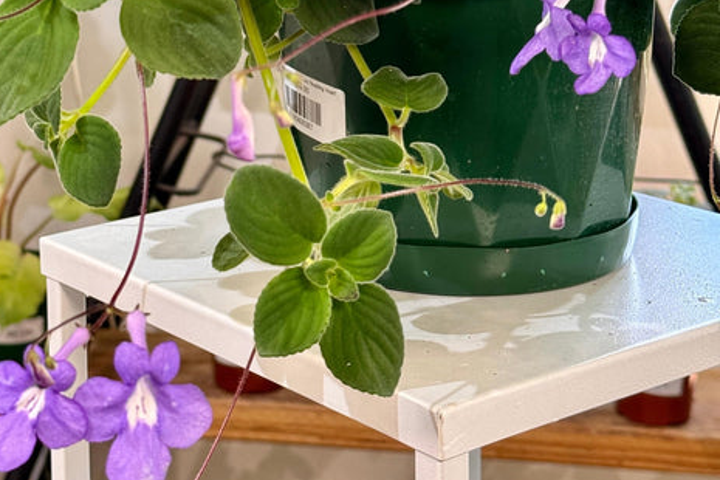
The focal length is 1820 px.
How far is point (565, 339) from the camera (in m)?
0.827
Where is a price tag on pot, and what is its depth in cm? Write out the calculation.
Pixel: (315, 106)
Edge pixels: (284, 72), (341, 137)
Apparent size = sqrt((341 - 284)^2 + (137 - 72)^2) = 86 px
Real size ≈ 4.2 cm
Distance from the camera = focal length * real size / apparent size = 1820 * 4.2 / 86 = 88.9 cm
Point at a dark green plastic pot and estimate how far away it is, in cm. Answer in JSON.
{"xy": [504, 138], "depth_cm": 84.8}
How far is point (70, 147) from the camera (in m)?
0.814
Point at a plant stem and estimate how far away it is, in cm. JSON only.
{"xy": [264, 64], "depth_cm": 80.1}
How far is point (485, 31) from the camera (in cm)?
84.2
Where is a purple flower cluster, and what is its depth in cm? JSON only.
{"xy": [96, 411], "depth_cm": 70.7}
